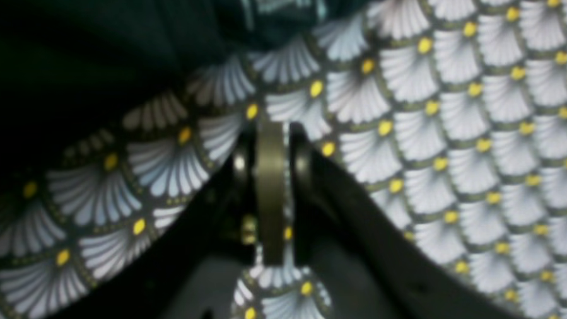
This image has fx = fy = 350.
camera range to the tablecloth at [510, 100] (cm) ... 18
estimated depth of the spot at [139, 21] (cm) ... 9
closer to viewer the T-shirt at [37, 37] vs the spot at [424, 214] ... T-shirt at [37, 37]
front-most of the spot at [200, 121], the spot at [509, 298] ... spot at [200, 121]
lens-to-spot at [145, 187] distance (cm) ... 14
the spot at [504, 241] depth estimate (cm) ... 19
camera-to-spot at [415, 154] distance (cm) ... 17
